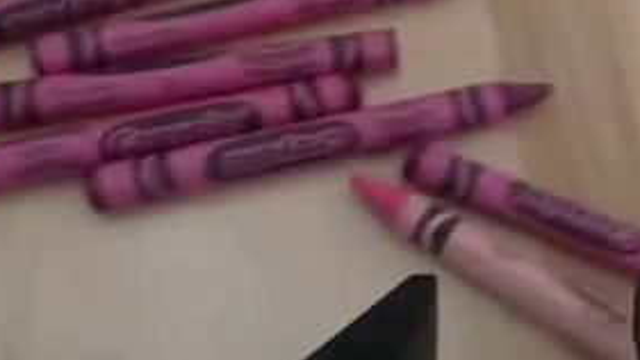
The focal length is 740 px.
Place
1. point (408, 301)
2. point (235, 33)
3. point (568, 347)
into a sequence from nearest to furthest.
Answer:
point (408, 301) < point (568, 347) < point (235, 33)

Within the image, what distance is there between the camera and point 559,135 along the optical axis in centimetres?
15.0

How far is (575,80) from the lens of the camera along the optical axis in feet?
0.51

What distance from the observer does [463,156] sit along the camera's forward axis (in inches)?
5.86

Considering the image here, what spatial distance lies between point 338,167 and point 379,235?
1.6 cm

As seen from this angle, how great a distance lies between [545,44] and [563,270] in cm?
5.2

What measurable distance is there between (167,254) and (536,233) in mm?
69

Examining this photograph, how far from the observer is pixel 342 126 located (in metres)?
0.14

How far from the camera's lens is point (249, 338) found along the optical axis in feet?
0.45

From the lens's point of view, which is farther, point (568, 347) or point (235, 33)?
point (235, 33)

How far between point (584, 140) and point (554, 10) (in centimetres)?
3.3

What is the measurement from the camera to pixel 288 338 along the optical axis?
0.14 meters

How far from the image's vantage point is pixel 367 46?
0.502 feet

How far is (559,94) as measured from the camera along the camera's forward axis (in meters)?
0.15

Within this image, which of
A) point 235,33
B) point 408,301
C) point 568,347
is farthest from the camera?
point 235,33

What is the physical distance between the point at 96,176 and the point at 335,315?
4.9cm

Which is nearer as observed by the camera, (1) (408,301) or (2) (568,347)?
(1) (408,301)

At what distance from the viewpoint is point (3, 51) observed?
159 mm

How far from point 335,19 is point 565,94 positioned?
0.05m

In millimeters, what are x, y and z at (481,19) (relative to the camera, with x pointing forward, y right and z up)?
(161, 36, 36)

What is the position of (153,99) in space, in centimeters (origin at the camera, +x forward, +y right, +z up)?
(15.0, -3.1, 1.5)

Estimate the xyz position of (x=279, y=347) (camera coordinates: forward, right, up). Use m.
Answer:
(0.137, -0.007, -0.030)
